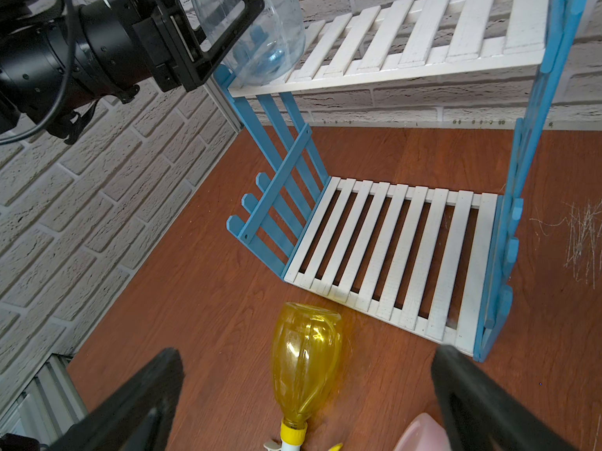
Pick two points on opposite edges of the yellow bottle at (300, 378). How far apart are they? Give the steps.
Physical size: about 7.4 cm
Edge pixels: (272, 374), (332, 384)
Size in the image = sqrt((332 - 272)^2 + (384 - 374)^2) = 61 px
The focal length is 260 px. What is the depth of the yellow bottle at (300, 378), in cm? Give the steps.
Distance from the camera = focal length * physical size / size in the image = 260 * 7.4 / 61 = 31.5 cm
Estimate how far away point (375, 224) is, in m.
0.44
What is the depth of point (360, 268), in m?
0.42
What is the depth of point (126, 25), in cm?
19.2
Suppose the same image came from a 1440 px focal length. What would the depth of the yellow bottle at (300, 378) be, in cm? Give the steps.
Distance from the camera = focal length * physical size / size in the image = 1440 * 7.4 / 61 = 174.7 cm
